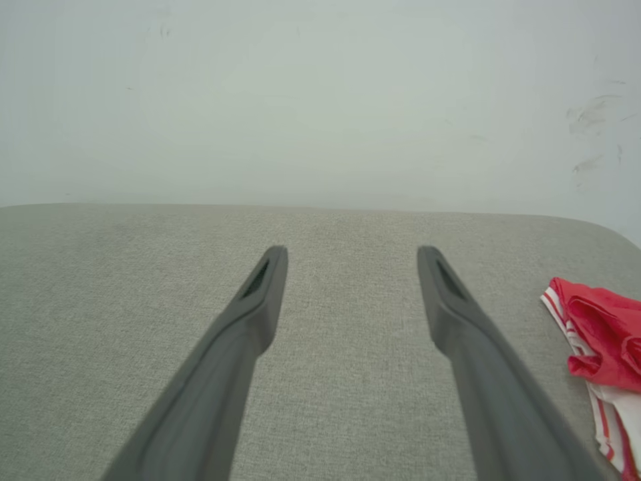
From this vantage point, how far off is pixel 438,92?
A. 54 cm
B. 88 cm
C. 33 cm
A
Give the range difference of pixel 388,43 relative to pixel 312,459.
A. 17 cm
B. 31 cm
B
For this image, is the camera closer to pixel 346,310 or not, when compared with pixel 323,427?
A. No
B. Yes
A
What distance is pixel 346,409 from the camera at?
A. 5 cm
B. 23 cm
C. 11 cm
B
